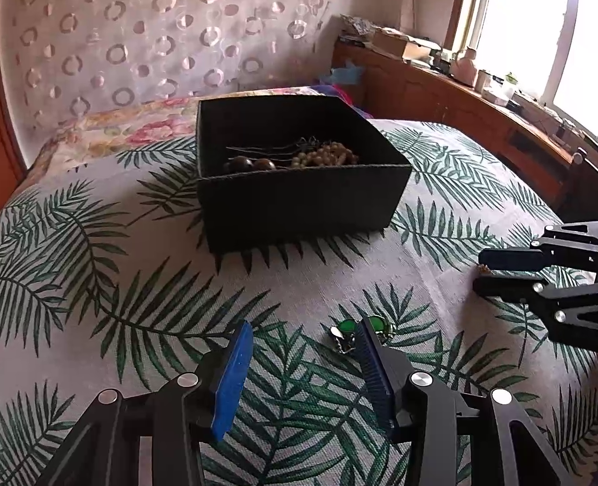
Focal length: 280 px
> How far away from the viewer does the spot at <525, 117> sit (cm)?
102.8 cm
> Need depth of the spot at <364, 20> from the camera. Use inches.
61.9 in
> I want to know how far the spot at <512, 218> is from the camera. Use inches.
9.5 in
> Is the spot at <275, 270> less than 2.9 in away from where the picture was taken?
no
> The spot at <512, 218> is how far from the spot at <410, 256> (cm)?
17.1 cm
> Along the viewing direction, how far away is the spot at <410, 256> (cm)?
18.4 cm
